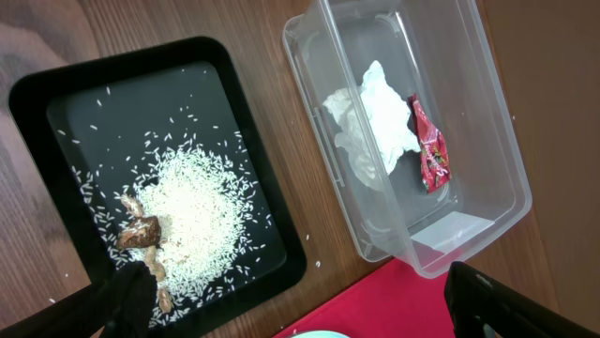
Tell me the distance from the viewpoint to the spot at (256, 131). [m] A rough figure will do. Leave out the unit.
0.33

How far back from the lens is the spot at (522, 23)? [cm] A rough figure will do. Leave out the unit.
51

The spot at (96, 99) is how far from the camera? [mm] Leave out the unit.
297

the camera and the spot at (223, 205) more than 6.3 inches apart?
Yes.

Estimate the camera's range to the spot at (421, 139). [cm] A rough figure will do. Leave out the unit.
41

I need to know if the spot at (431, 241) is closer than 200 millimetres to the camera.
No.

